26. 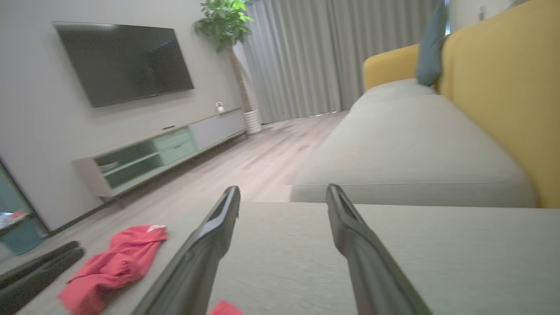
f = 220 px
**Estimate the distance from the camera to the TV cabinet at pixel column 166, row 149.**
2.2 m

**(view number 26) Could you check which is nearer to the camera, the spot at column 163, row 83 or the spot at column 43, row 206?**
The spot at column 43, row 206

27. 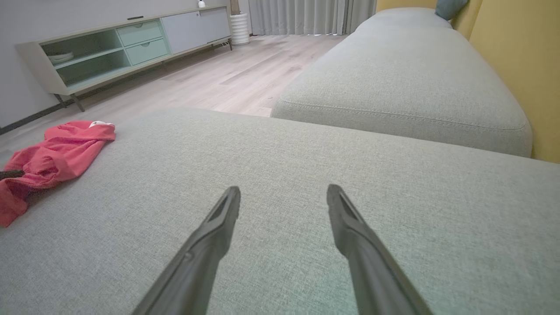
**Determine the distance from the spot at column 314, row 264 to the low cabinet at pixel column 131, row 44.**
2.4 m

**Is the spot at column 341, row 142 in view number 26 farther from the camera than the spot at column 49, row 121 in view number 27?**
No

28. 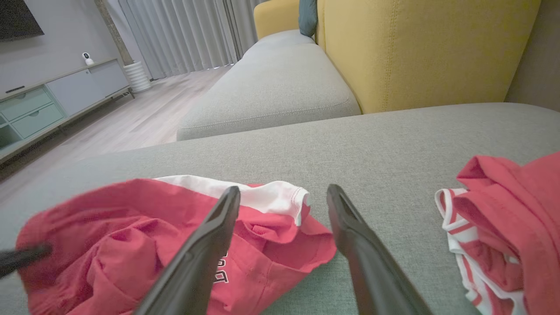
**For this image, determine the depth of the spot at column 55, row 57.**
2.2 m

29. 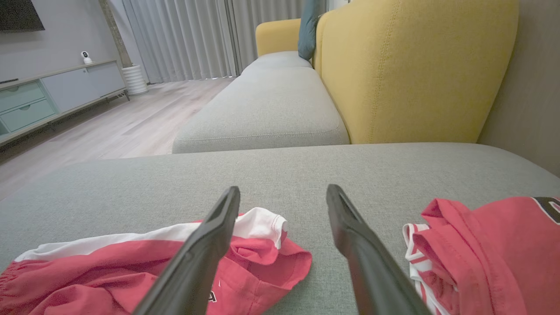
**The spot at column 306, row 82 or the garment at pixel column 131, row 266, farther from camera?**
The spot at column 306, row 82

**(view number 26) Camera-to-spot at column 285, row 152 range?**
2.2 m

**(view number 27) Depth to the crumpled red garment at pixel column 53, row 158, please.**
0.3 m

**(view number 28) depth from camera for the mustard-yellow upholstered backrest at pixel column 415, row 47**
0.4 m

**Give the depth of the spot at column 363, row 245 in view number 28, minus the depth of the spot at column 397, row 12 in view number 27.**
-1.5 m

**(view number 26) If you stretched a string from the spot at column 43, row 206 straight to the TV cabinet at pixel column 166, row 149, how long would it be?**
1.1 m

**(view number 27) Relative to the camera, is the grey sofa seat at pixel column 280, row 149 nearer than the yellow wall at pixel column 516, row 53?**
Yes

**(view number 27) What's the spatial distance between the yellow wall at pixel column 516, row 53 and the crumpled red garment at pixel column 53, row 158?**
1.0 m

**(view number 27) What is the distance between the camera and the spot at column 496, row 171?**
0.2 m

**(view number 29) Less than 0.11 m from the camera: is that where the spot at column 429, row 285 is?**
No

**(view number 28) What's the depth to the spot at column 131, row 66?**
2.8 m

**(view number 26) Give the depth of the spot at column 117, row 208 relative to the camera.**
1.9 m

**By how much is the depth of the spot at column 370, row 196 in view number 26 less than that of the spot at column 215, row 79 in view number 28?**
2.2 m

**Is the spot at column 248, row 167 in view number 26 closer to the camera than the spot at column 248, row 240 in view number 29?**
No

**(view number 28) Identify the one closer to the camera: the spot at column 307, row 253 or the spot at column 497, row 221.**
The spot at column 497, row 221

